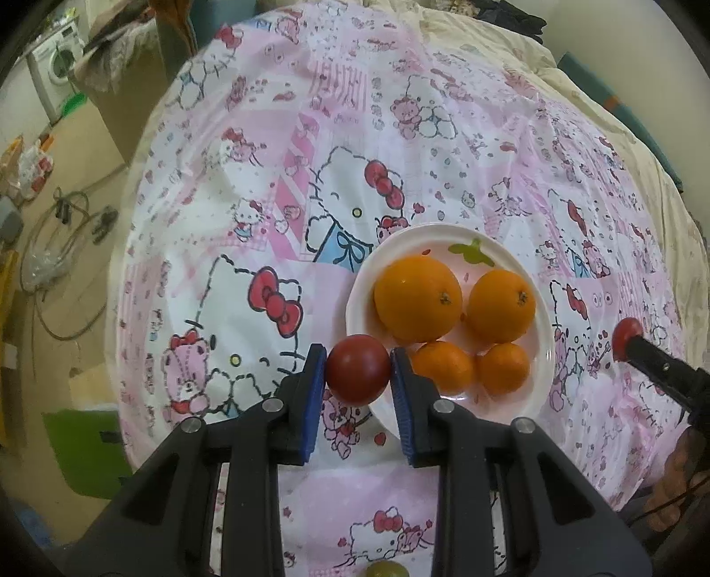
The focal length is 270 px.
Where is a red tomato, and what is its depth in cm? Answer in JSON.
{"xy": [357, 369], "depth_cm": 10.7}
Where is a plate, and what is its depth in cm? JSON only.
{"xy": [544, 395], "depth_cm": 18.2}
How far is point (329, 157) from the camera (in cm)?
24.0
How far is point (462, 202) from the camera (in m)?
0.265
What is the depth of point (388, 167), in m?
0.258
